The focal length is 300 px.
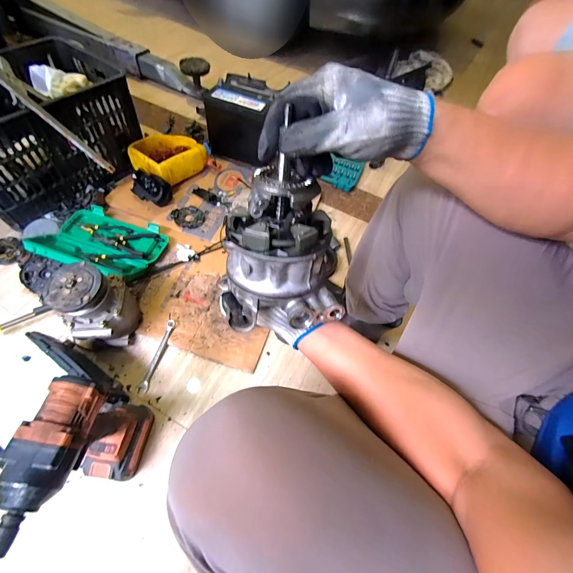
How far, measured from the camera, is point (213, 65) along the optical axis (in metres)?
1.59

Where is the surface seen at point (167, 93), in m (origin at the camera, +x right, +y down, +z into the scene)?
(-0.540, -0.873, 1.340)

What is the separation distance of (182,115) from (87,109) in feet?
1.73

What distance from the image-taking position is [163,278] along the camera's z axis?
820mm

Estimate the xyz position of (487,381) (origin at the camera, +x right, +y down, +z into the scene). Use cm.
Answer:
(22.8, 10.8, 33.7)

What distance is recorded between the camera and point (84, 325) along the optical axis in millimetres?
617

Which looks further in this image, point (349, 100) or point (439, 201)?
point (439, 201)

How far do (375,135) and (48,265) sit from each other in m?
0.88

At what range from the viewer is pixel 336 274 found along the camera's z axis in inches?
34.85

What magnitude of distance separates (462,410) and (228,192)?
0.93 m

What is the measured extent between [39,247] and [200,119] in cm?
82.5

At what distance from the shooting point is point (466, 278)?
35.7 centimetres

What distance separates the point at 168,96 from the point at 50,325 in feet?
3.70

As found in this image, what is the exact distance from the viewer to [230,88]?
3.295 feet

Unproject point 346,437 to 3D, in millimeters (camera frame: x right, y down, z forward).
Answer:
(45, 114, 222)

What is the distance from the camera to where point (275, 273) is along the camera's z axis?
0.949 feet

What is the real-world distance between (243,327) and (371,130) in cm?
22.6

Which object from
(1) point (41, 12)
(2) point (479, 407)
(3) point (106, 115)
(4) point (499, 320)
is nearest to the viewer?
(2) point (479, 407)

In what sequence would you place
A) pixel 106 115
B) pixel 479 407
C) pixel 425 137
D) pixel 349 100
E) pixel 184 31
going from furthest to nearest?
pixel 184 31
pixel 106 115
pixel 479 407
pixel 425 137
pixel 349 100

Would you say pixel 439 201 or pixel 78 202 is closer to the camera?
pixel 439 201

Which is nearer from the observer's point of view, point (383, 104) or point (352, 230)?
point (383, 104)

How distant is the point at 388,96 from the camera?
0.24m

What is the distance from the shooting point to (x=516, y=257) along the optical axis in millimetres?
354
